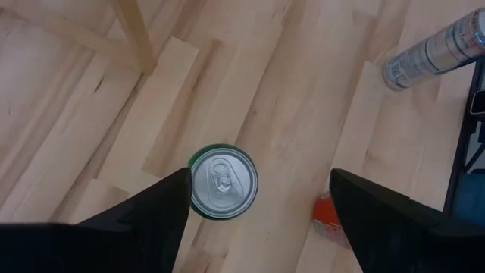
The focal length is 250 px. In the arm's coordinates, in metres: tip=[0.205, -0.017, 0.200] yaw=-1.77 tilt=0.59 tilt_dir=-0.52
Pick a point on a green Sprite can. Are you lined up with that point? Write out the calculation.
Green Sprite can: pixel (224, 174)
Spot straight below the gripper: (234, 186)
Error right in the picture ~ -0.009 m
Error up in the picture ~ 0.009 m
Picture right, in the arm's axes = (cos(yaw), sin(yaw)) = (cos(-1.77), sin(-1.77)) = (-0.198, -0.980)
Picture up, in the arm's axes = (-sin(yaw), cos(yaw)) = (0.980, -0.198)
Move = error right * picture right + error up * picture up = -0.009 * (-0.198, -0.980) + 0.009 * (0.980, -0.198) = (0.011, 0.007) m
Target = tip + move = (0.205, -0.017) + (0.011, 0.007) = (0.216, -0.010) m
Distance to move = sqrt(0.011**2 + 0.007**2) = 0.013 m
Lined up (within 0.02 m)? 0.013 < 0.02, so yes
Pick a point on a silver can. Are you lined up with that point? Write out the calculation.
Silver can: pixel (450, 49)
Spot straight below the gripper: (234, 186)
Error right in the picture ~ 0.256 m
Error up in the picture ~ 0.158 m
Picture right, in the arm's axes = (cos(yaw), sin(yaw)) = (cos(-1.77), sin(-1.77)) = (-0.198, -0.980)
Picture up, in the arm's axes = (-sin(yaw), cos(yaw)) = (0.980, -0.198)
Move = error right * picture right + error up * picture up = 0.256 * (-0.198, -0.980) + 0.158 * (0.980, -0.198) = (0.104, -0.282) m
Target = tip + move = (0.205, -0.017) + (0.104, -0.282) = (0.309, -0.299) m
Distance to move = sqrt(0.104**2 + (-0.282)**2) = 0.301 m
Lined up (within 0.02 m)? 0.301 >= 0.02, so no
